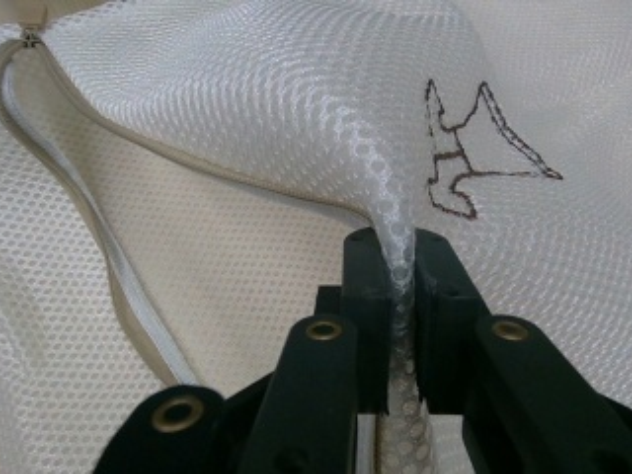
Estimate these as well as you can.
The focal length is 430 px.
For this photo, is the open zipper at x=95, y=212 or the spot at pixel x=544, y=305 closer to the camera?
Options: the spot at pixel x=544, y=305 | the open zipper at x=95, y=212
the spot at pixel x=544, y=305
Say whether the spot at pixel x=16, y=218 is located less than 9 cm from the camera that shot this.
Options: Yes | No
No
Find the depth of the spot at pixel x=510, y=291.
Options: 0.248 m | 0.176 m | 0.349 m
0.176 m
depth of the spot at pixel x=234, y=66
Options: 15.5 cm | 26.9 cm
15.5 cm
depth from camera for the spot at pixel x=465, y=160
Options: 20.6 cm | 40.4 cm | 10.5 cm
20.6 cm
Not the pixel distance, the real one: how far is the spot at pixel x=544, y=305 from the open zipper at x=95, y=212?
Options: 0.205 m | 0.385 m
0.205 m
